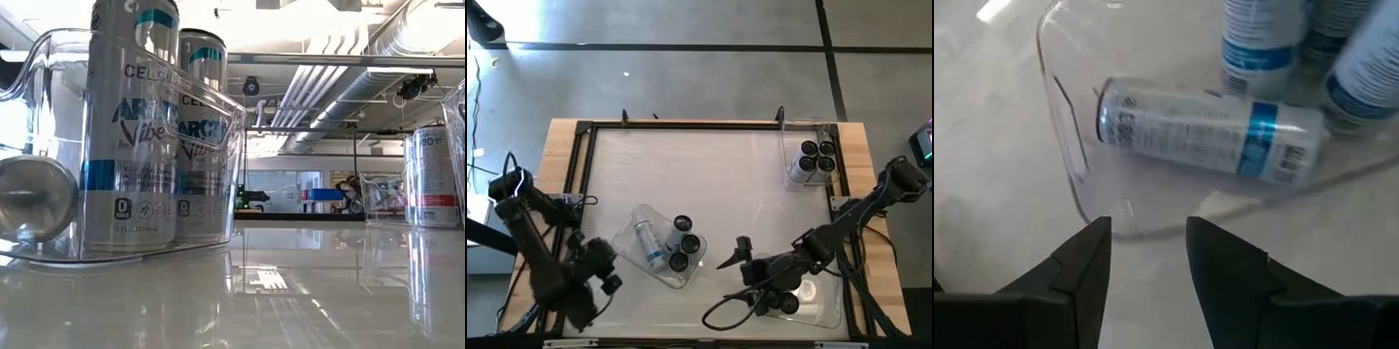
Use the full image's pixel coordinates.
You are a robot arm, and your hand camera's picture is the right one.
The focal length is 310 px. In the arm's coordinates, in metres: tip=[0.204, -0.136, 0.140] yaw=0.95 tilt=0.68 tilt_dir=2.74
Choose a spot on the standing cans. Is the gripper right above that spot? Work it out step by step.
Standing cans: pixel (1260, 44)
Going straight down, the gripper lands at: (1171, 258)
Gap right in the picture ~ 0.065 m
Gap up in the picture ~ 0.127 m
Picture right, in the arm's axes = (cos(yaw), sin(yaw)) = (cos(0.95), sin(0.95)) = (0.582, 0.813)
Picture up, in the arm's axes = (-sin(yaw), cos(yaw)) = (-0.813, 0.582)
Move = gap right * picture right + gap up * picture up = 0.065 * (0.582, 0.813) + 0.127 * (-0.813, 0.582) = (-0.065, 0.127) m
Target = tip + move = (0.204, -0.136) + (-0.065, 0.127) = (0.139, -0.009) m
Length of the move = sqrt((-0.065)**2 + 0.127**2) = 0.143 m
Lined up (within 0.02 m)? 0.143 >= 0.02, so no
